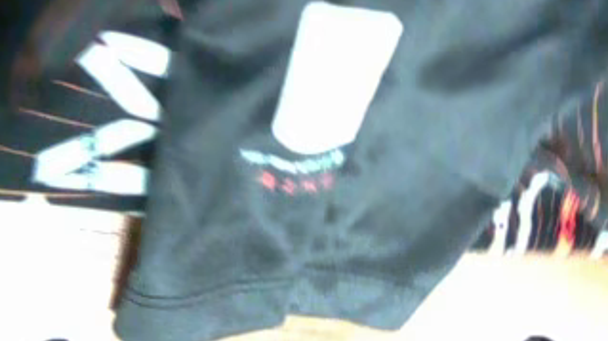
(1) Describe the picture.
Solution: A blurry close-up shows dark fabric clothing with white, red and light blue markings lying on a bright, pale surface.
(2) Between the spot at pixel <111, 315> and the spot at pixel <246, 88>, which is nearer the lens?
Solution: The spot at pixel <246, 88> is closer to the camera.
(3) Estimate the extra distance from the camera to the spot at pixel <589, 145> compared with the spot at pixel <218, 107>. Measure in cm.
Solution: 10.5 cm, approximately.
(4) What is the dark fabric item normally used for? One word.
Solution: Wearing
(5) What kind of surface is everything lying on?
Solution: A bright, pale surface
